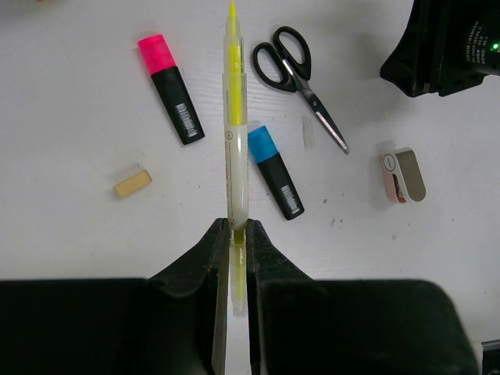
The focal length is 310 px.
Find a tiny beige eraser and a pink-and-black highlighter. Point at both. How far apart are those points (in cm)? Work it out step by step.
Tiny beige eraser: at (137, 181), depth: about 28.2 cm
Pink-and-black highlighter: at (158, 58), depth: about 28.4 cm
Offset in the image plane: about 11.6 cm
Depth offset = 28.4 - 28.2 = 0.2 cm
Distance = sqrt(offset in the image plane^2 + depth offset^2) = sqrt(11.6^2 + 0.2^2) = 11.6 cm
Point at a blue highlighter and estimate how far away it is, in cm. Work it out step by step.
Pixel: (271, 166)
Edges: (254, 131), (296, 216)
Apparent size = sqrt((296 - 254)^2 + (216 - 131)^2) = 95 px
Real size: about 10.2 cm
Depth = focal length * real size / apparent size = 310 * 10.2 / 95 = 33.3 cm
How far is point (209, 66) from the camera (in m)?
0.312
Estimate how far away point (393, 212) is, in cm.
38.0
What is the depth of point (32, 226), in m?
0.282
